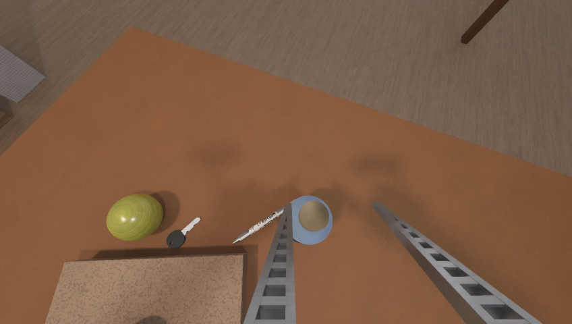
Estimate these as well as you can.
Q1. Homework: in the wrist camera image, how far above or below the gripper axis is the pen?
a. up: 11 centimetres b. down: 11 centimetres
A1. b

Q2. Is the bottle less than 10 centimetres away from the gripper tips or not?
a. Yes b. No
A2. a

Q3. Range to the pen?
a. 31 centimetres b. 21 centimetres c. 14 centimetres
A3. a

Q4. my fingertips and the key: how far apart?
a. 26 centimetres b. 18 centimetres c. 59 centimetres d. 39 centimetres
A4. a

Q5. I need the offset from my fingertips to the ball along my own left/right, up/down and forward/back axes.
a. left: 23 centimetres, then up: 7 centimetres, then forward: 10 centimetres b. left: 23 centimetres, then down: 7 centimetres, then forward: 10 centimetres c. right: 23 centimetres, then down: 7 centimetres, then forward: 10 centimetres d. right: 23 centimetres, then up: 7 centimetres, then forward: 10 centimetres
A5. b

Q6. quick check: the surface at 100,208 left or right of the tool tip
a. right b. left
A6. b

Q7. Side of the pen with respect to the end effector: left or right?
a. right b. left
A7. b

